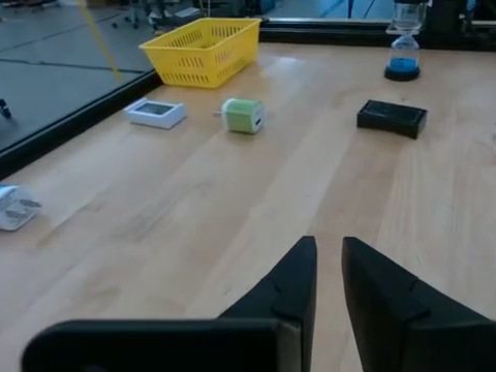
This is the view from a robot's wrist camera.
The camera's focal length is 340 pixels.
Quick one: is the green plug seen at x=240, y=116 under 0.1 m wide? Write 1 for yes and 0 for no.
1
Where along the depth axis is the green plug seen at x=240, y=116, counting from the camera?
I'd estimate 0.335 m.
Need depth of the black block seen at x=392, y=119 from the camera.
Approximately 0.320 m.
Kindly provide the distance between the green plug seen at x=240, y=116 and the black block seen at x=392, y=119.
0.149 m or so.
